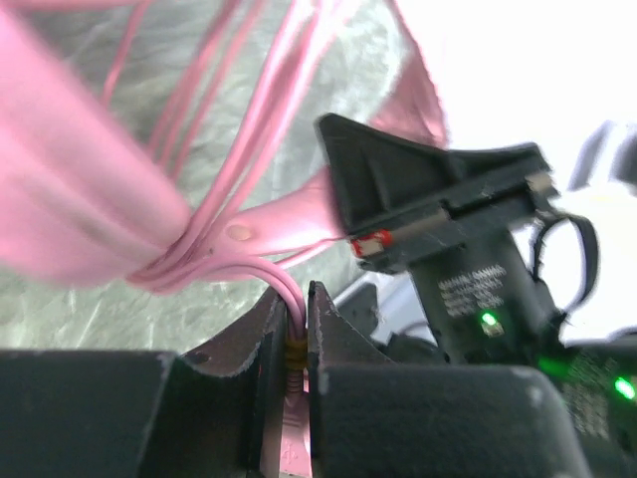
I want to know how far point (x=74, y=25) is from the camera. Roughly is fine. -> 198 millimeters
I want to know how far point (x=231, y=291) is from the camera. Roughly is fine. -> 313 millimeters
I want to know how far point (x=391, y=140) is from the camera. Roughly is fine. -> 211 millimeters
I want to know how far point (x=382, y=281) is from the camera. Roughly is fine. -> 498 millimeters
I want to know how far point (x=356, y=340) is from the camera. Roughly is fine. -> 93 millimeters
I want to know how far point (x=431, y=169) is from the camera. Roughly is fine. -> 201 millimeters
